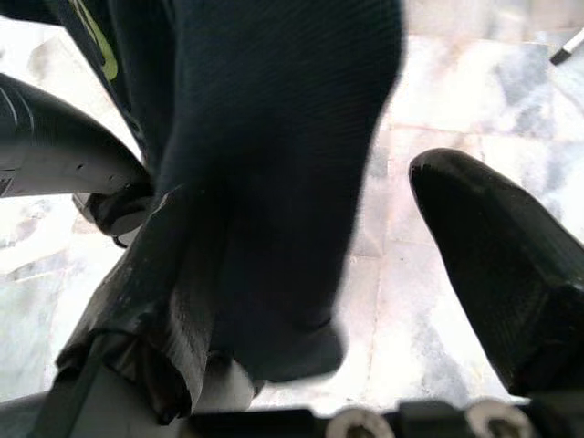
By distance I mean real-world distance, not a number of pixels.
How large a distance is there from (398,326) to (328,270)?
0.637 meters

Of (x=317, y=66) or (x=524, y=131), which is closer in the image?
(x=317, y=66)

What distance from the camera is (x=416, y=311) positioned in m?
0.687

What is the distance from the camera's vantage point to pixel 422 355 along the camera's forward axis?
0.660 m

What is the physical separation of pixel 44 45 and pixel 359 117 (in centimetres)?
125.4

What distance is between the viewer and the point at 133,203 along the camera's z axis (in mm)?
406

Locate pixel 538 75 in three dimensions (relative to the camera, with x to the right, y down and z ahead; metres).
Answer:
(0.574, -0.322, 0.848)

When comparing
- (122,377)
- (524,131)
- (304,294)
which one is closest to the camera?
(122,377)

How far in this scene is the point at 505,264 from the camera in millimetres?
64

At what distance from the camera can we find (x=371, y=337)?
0.679 meters

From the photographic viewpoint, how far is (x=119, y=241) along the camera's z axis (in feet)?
1.607

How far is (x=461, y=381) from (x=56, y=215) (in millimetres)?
913

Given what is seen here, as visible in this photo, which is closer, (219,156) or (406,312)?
(219,156)

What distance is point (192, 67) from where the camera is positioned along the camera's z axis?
0.252ft

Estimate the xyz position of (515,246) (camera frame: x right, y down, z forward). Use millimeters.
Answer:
(38, 6, 62)

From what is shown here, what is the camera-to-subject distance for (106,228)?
0.402 metres

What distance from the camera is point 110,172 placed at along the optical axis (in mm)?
360

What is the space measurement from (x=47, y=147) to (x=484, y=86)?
89.0cm

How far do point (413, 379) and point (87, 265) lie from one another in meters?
0.702

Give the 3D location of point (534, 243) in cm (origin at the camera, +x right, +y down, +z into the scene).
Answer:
(4.0, 0.5, 6.0)

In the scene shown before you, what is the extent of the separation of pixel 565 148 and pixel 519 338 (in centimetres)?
91.5

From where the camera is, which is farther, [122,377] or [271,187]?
[271,187]

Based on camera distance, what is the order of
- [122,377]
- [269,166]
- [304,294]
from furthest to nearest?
1. [304,294]
2. [269,166]
3. [122,377]
